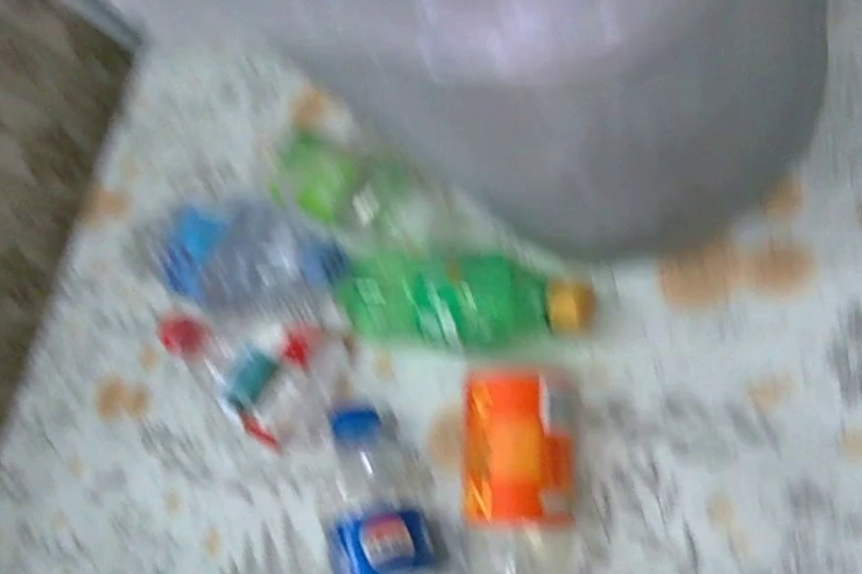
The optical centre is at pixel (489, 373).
### Compute the position of the green bottle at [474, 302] relative to the camera in millimeters. Axis convention: x forward, y left, z up.
378, 8, 39

### Give the position of the blue label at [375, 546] in the camera frame (x forward, y left, z up), in millimeters.
367, 61, -92

